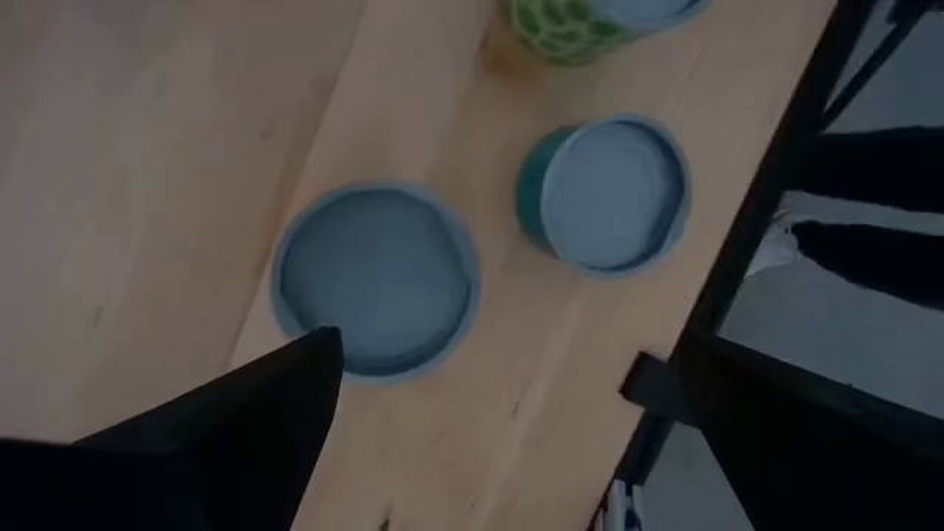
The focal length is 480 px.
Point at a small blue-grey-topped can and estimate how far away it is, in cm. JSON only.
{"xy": [605, 186], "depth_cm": 19.4}
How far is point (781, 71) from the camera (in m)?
0.23
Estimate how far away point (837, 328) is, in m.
1.31
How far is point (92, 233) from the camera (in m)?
0.18
